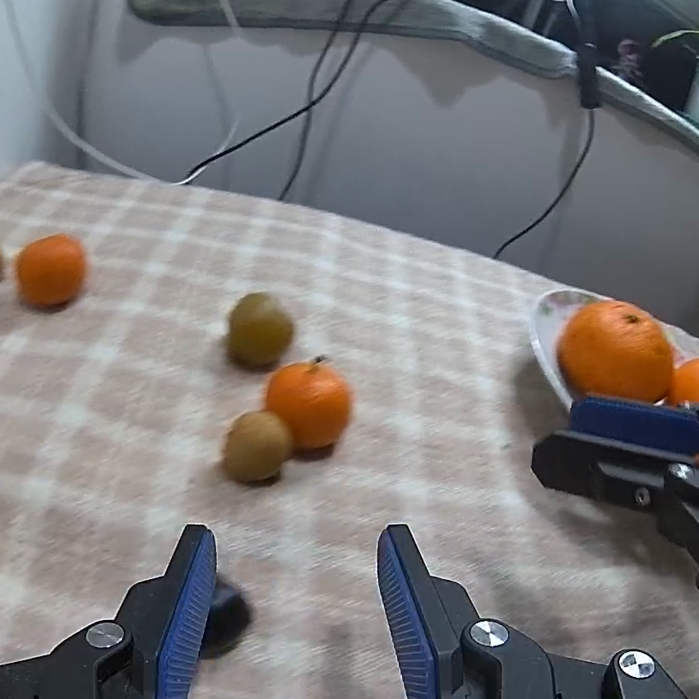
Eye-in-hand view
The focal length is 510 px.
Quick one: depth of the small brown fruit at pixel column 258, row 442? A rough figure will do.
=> 181 mm
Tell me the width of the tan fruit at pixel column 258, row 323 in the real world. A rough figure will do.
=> 30 mm
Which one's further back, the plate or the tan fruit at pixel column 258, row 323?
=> the plate
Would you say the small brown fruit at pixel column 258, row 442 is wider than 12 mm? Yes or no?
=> yes
